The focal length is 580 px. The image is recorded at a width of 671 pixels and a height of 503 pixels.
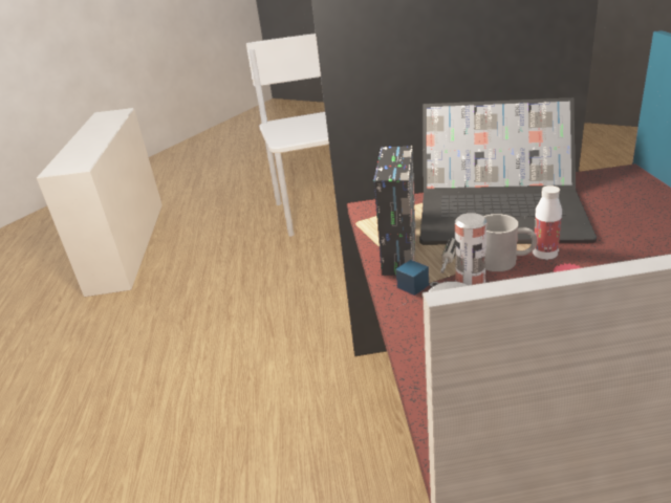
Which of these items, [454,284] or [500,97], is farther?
[500,97]

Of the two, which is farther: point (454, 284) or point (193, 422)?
point (193, 422)

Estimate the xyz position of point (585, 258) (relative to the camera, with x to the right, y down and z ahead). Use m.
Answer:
(0.476, 0.013, 1.073)

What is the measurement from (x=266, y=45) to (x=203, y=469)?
195.7 centimetres

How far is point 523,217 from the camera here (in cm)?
121.0

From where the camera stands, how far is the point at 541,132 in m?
1.323

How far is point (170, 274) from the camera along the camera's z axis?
2672 millimetres

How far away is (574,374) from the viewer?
51.3cm

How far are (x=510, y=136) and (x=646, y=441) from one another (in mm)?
901

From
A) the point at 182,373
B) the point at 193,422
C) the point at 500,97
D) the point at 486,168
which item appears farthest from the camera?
the point at 182,373

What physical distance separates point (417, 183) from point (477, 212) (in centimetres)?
49.5

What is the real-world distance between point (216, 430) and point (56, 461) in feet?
1.556

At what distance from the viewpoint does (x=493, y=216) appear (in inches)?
42.81

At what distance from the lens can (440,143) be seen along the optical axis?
136.9cm

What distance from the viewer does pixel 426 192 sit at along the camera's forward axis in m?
1.368

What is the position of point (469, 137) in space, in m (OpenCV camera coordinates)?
(0.318, -0.271, 1.356)

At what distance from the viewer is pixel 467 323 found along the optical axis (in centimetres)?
47.0

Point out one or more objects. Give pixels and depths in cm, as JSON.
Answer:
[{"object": "block", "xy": [412, 277], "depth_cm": 101.1}, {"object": "bottle", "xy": [547, 223], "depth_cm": 104.8}, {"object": "screwdriver", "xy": [448, 254], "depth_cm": 109.6}]
